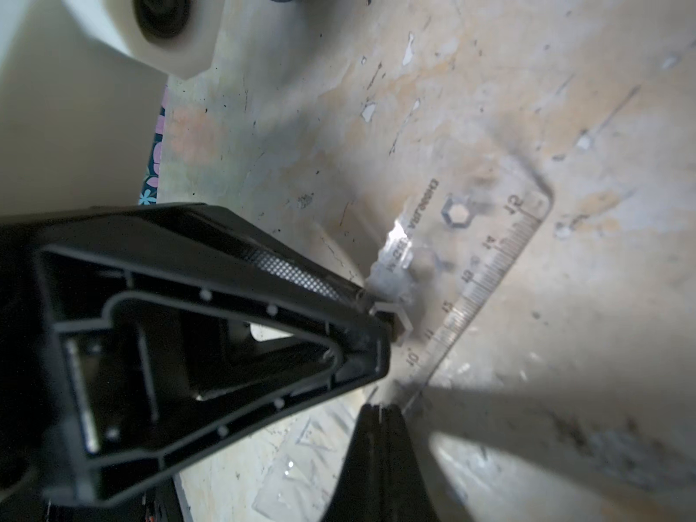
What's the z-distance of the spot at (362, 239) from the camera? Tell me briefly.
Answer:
The camera is separated from the spot at (362, 239) by 112 millimeters.
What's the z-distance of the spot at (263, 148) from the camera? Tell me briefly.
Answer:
The camera is separated from the spot at (263, 148) by 183 millimeters.
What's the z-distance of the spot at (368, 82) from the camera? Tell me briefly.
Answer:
The camera is separated from the spot at (368, 82) by 113 millimeters.
